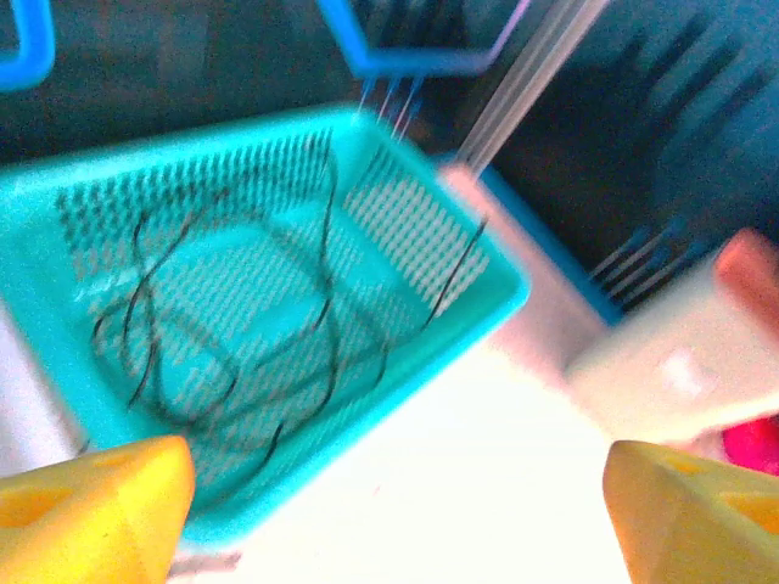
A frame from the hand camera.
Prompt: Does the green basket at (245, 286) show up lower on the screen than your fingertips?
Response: No.

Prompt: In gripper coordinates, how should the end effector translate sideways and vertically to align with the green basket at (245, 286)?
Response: You'd move 13.9 cm to the left and 12.0 cm down.

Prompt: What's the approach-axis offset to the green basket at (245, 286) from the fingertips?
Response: Roughly 31.7 cm ahead of the tips.

